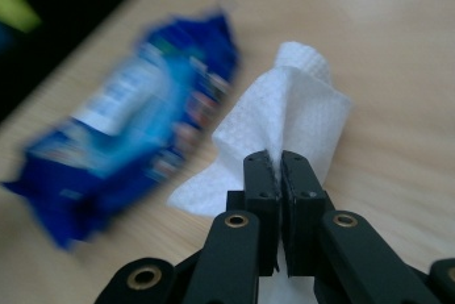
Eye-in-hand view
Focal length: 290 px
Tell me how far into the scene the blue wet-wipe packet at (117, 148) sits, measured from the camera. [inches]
Roughly 8.0 in
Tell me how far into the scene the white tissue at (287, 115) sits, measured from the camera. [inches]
Roughly 4.7 in
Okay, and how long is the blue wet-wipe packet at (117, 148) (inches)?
Roughly 7.0 in
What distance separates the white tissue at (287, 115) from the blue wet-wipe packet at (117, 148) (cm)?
Roughly 13.7 cm
